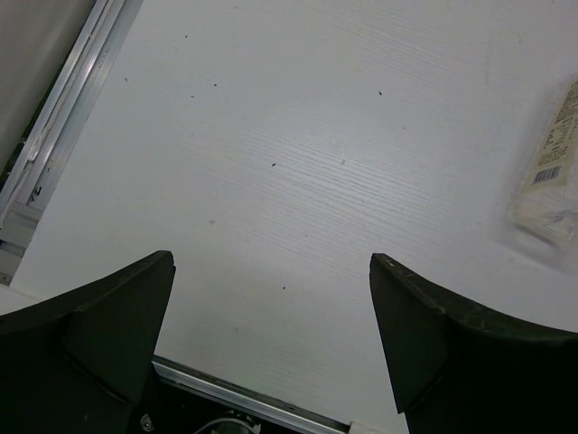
fingertip-to-plastic package seen at column 545, row 208 lateral offset: right 25 centimetres
the plastic package seen at column 545, row 208 forward distance from tips along the gripper's pointing direction: 13 centimetres
